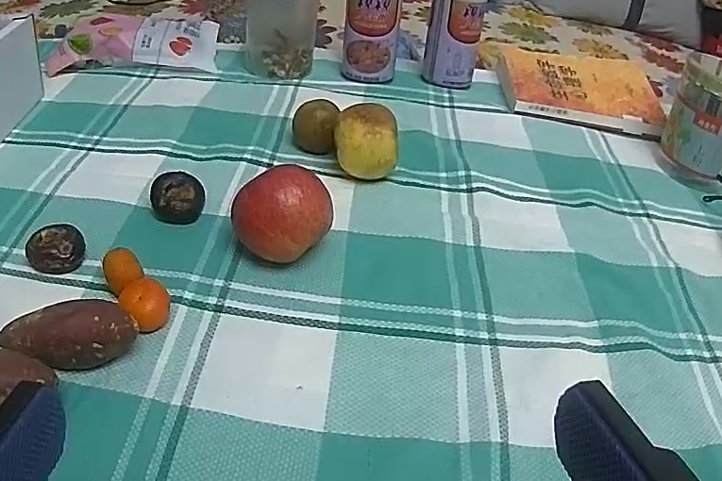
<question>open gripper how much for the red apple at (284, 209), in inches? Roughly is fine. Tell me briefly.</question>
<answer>Roughly 3 inches.</answer>
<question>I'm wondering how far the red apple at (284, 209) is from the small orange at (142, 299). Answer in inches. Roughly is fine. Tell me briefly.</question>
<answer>4 inches or so.</answer>
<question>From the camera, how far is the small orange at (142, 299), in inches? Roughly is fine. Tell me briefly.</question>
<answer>13 inches.</answer>
